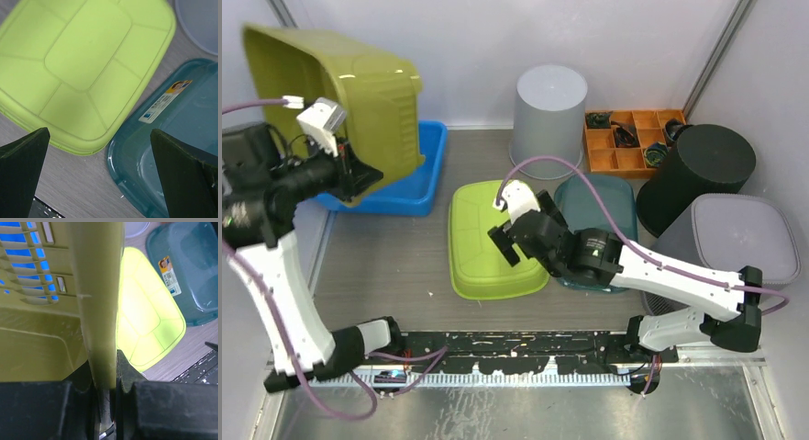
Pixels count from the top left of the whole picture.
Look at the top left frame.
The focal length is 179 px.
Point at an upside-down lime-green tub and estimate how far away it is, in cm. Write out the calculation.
Pixel: (77, 68)
Edges: (11, 10), (140, 94)
Size in pixels = sqrt((140 - 11)**2 + (94 - 10)**2) = 154 px
Physical size ~ 23.7 cm
Depth = focal length * physical size / size in pixels = 179 * 23.7 / 154 = 27.5 cm
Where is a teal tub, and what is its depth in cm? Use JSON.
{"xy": [190, 131], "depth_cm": 31.5}
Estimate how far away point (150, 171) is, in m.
0.294
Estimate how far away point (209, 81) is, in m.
0.330
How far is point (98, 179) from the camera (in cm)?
35.8
